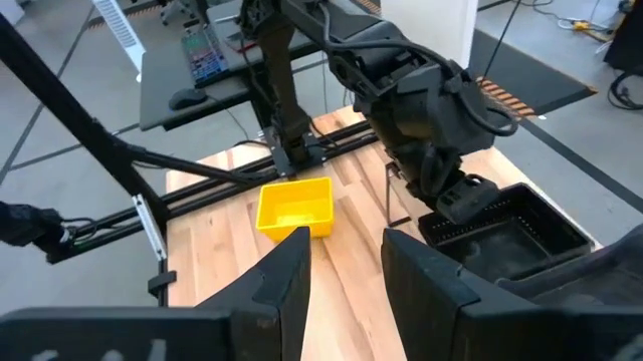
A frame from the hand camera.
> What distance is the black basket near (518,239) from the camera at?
About 449mm.
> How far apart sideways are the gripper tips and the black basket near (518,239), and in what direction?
Right 265mm.
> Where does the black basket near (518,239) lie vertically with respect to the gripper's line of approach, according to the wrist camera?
Down 176mm.
